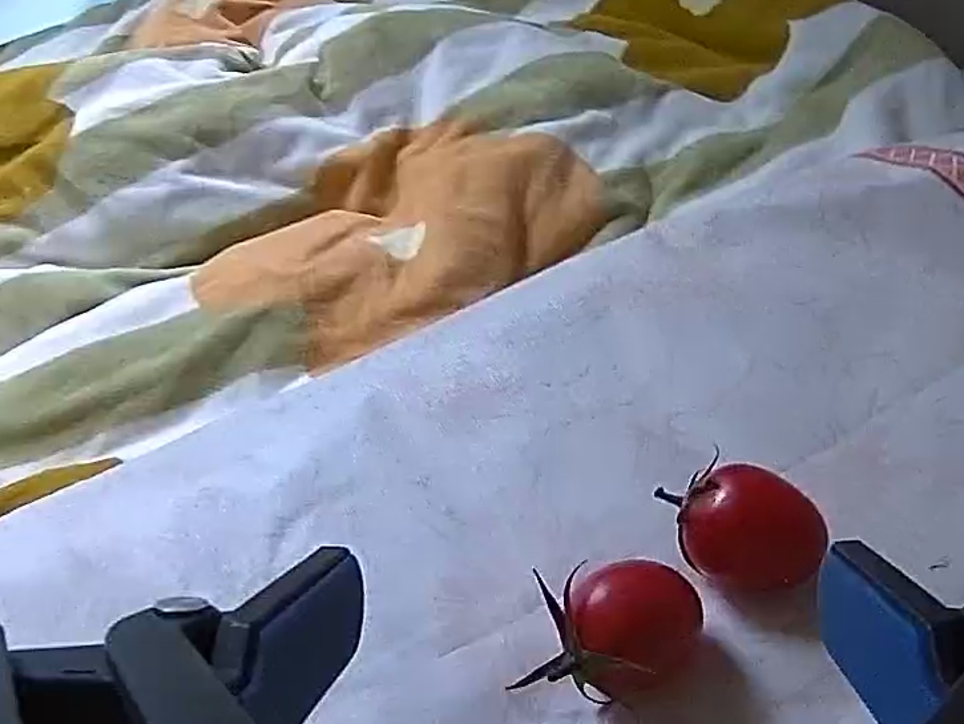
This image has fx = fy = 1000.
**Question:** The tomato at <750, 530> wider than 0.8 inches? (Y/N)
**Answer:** Y

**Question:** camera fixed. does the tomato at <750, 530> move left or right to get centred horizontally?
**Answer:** left

